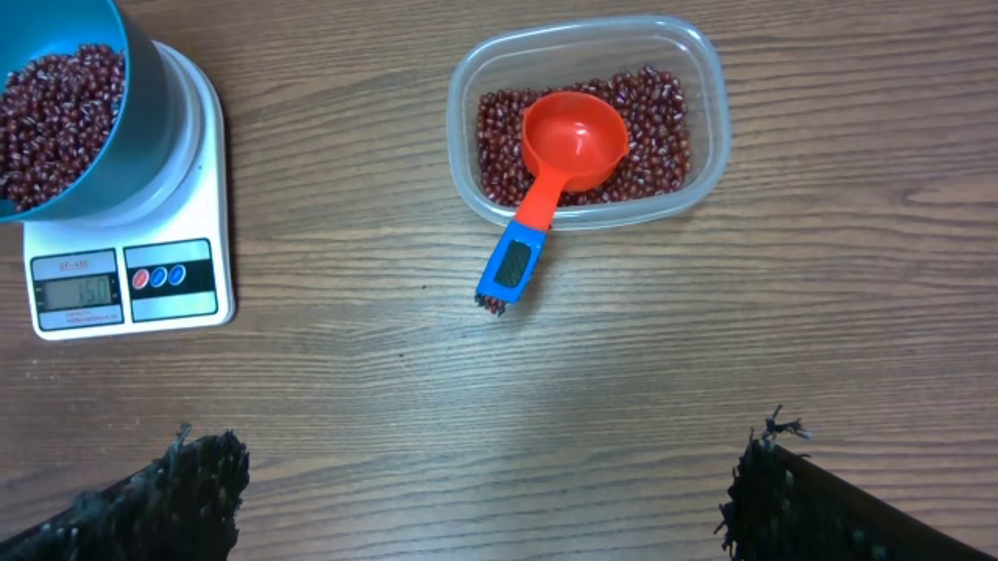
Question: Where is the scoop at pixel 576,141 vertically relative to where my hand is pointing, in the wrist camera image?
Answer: 0.6 inches up

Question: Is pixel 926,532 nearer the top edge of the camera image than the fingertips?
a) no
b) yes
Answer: a) no

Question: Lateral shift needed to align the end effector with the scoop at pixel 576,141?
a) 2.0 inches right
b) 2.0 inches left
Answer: a) 2.0 inches right

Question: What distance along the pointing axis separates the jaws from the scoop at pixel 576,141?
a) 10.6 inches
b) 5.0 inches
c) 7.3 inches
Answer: a) 10.6 inches

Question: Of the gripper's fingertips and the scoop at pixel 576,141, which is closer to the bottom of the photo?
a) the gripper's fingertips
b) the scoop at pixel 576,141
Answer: a) the gripper's fingertips

